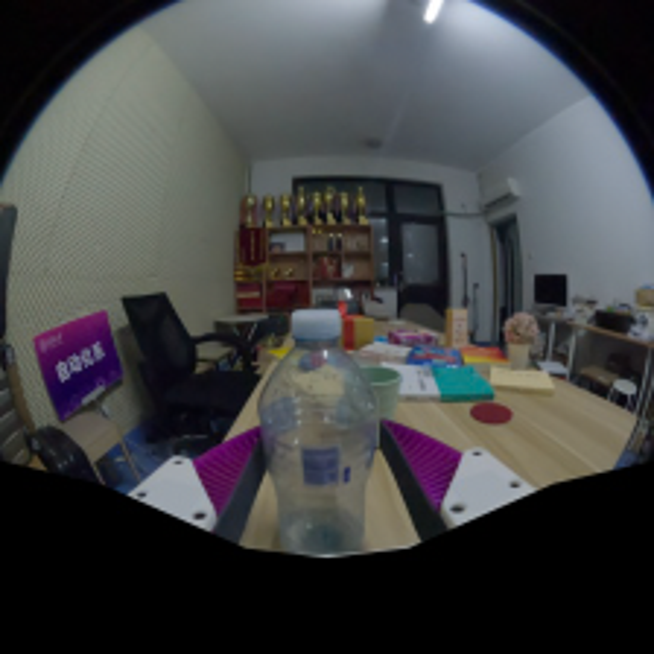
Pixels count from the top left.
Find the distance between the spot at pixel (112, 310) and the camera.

111.9 centimeters

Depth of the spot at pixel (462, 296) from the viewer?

359.8 centimeters

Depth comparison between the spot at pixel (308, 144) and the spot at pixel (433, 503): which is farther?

the spot at pixel (308, 144)

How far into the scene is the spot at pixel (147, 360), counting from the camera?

105.2 centimeters

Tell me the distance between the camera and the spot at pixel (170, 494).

6.1 centimeters

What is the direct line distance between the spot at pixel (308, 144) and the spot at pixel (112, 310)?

318.4 centimeters

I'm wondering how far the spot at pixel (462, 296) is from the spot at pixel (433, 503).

412.5 centimeters

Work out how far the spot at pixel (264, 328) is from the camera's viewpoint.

289.0 centimeters

